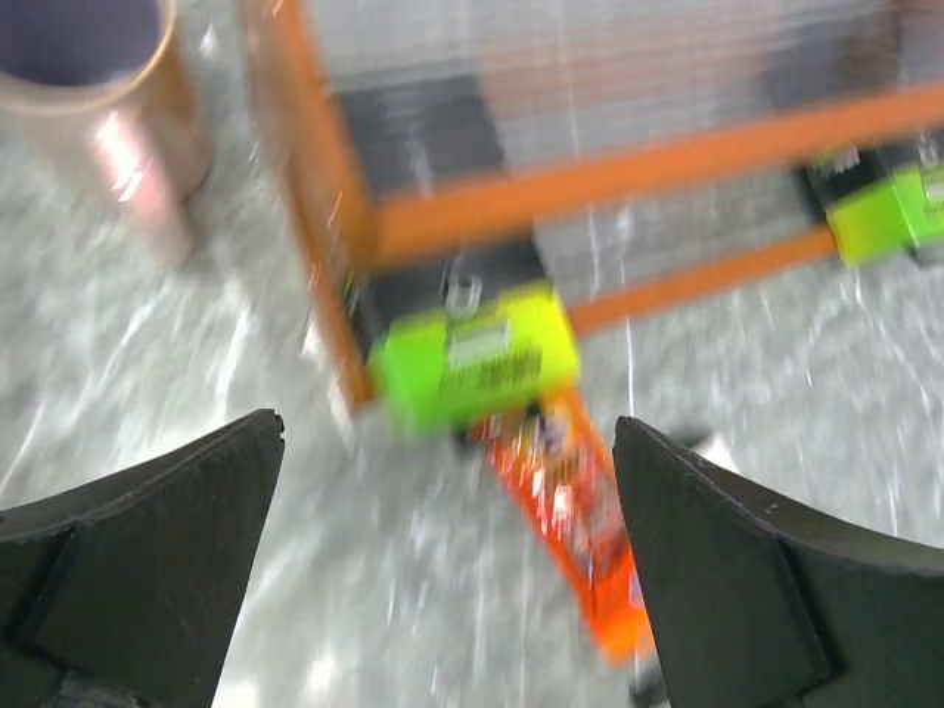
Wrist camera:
axial distance tip to the mauve mug	21.1 cm
the mauve mug left/right from fingers	left 19.7 cm
